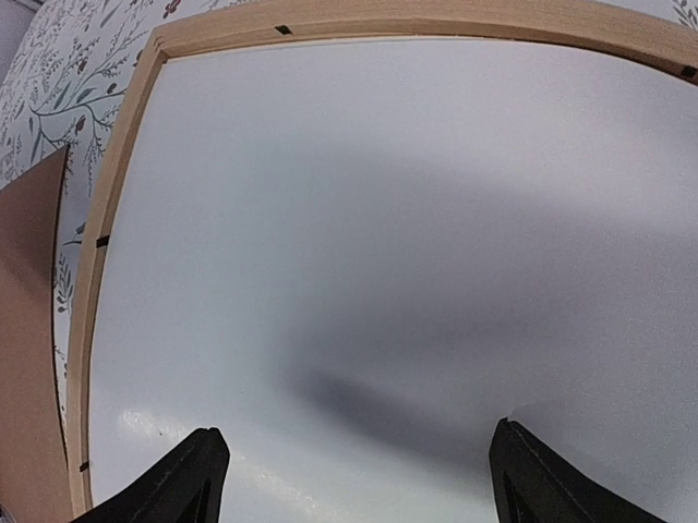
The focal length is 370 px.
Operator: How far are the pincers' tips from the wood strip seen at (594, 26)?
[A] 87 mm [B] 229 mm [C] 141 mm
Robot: [C]
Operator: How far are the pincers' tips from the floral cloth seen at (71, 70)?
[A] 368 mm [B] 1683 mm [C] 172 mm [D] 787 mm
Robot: [A]
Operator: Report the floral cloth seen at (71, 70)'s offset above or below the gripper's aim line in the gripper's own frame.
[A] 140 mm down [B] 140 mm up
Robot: [B]
